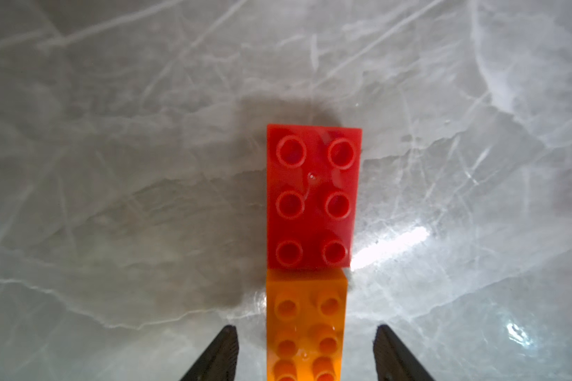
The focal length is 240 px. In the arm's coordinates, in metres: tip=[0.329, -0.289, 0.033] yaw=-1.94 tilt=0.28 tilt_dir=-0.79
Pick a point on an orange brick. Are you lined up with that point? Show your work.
Orange brick: at (305, 338)
Going straight down, the gripper lands at: (305, 341)
Gap right in the image ≈ 0.001 m
Gap up in the image ≈ 0.001 m
Image right, in the arm's axes = (cos(yaw), sin(yaw)) = (cos(-1.94), sin(-1.94)) = (-0.361, -0.933)
Image up, in the arm's axes = (-sin(yaw), cos(yaw)) = (0.933, -0.361)
Move = gap right × image right + gap up × image up = 0.001 × (-0.361, -0.933) + 0.001 × (0.933, -0.361) = (0.001, -0.001) m
Target = tip + move = (0.329, -0.289) + (0.001, -0.001) = (0.330, -0.290) m
Length of the move = √(0.001² + (-0.001)²) = 0.001 m
Lined up (within 0.02 m)? 0.001 < 0.02, so yes
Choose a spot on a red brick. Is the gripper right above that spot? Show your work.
Red brick: at (315, 196)
Going straight down, the gripper lands at: (305, 341)
Gap right in the image ≈ 0.003 m
Gap up in the image ≈ 0.056 m
Image right, in the arm's axes = (cos(yaw), sin(yaw)) = (cos(-1.94), sin(-1.94)) = (-0.361, -0.933)
Image up, in the arm's axes = (-sin(yaw), cos(yaw)) = (0.933, -0.361)
Move = gap right × image right + gap up × image up = 0.003 × (-0.361, -0.933) + 0.056 × (0.933, -0.361) = (0.051, -0.023) m
Target = tip + move = (0.329, -0.289) + (0.051, -0.023) = (0.380, -0.312) m
Length of the move = √(0.051² + (-0.023)²) = 0.056 m
Lined up (within 0.02 m)? 0.056 ≥ 0.02, so no
